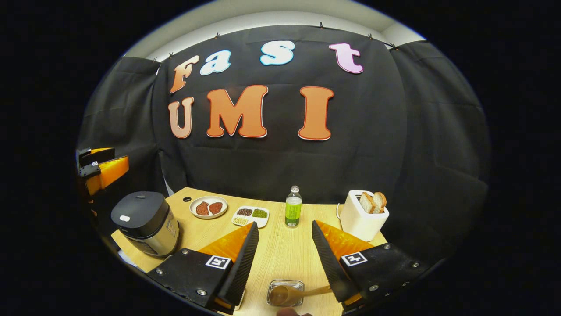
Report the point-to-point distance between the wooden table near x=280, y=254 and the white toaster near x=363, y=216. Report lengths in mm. 303 mm.
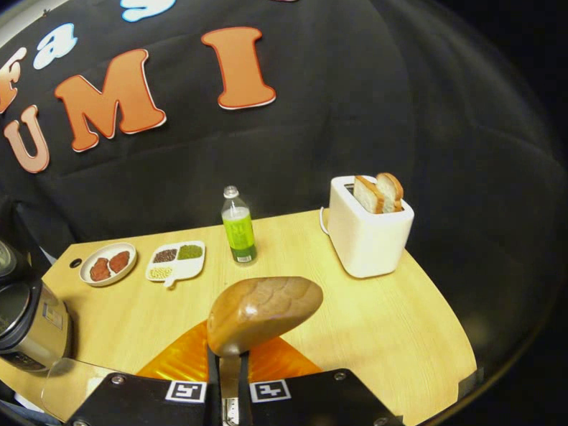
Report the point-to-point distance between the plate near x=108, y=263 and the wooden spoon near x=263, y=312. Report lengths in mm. 700 mm.
